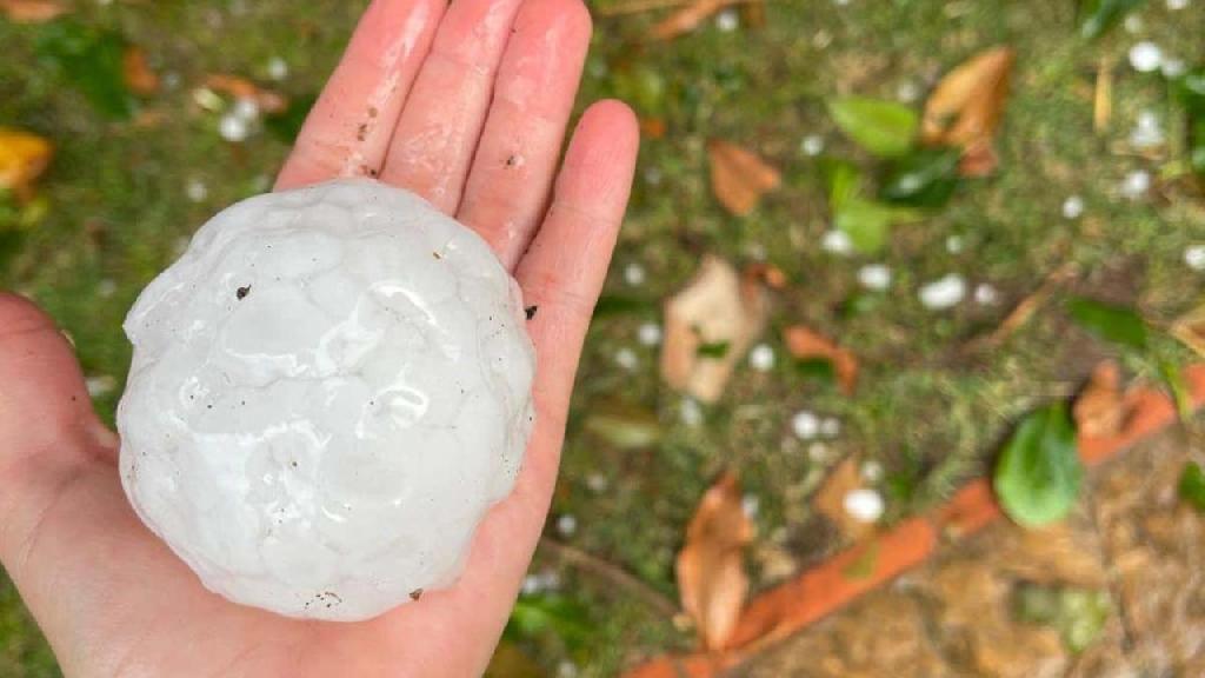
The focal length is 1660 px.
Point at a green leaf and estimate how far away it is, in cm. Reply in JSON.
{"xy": [1040, 469], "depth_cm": 85.0}
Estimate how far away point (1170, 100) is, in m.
0.901
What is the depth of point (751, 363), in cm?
87.9
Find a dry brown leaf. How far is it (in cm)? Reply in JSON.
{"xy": [716, 563], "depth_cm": 84.4}
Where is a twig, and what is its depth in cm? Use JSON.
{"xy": [610, 575], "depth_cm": 85.7}
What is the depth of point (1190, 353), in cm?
86.9
